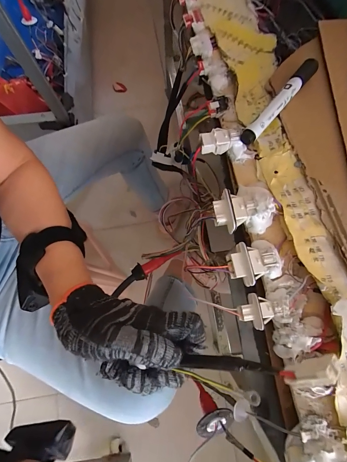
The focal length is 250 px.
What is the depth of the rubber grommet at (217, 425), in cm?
24.3
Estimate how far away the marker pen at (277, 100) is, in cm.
27.3
